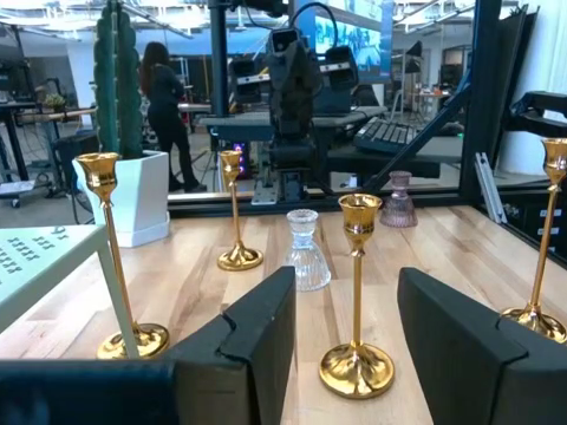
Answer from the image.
Prompt: What's the depth of pixel <223, 315> in this frame? A rough figure will do.
Response: I'd estimate 8 centimetres.

Prompt: Need to know the nearer one: pixel <286, 306> or pixel <219, 354>.
Response: Closer: pixel <219, 354>

Prompt: How much distance separates the camera from pixel <4, 116>? A rough figure will do.
Response: 342 centimetres from the camera.

Prompt: 900 centimetres: is pixel <51, 21> farther than that from the camera?
Response: no

Prompt: Is pixel <554, 351> more remote from the camera than pixel <311, 249>?
Response: no

Prompt: Now find how far pixel <311, 249> is from pixel <223, 315>. A rough figure will do.
Response: Estimated: 41 centimetres.

Prompt: Measure the straight-line distance from pixel <554, 351> to pixel <286, 306>. A rough figure will do.
Response: ~5 centimetres

